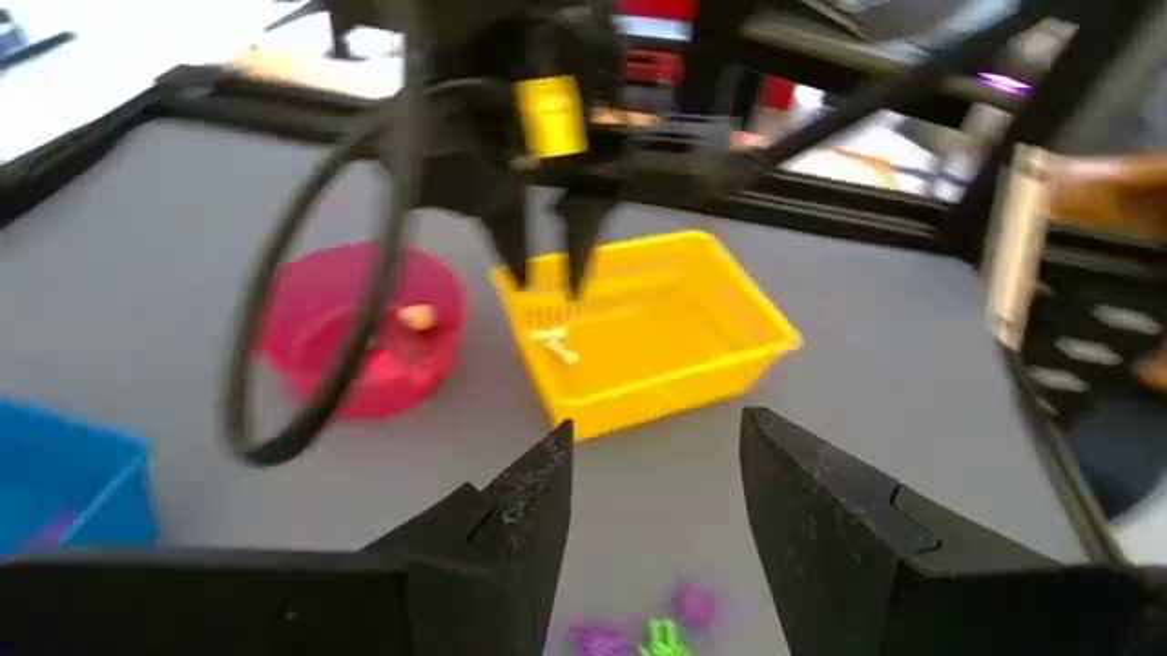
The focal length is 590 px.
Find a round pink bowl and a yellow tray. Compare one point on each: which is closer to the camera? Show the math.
Round pink bowl: pixel (318, 288), depth ~ 36.9 cm
Yellow tray: pixel (679, 336), depth ~ 40.8 cm
Depths: 36.9 < 40.8
Closer to the camera: round pink bowl
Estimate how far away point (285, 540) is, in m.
0.282
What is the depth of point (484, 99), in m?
0.210
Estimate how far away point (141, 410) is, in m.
0.322
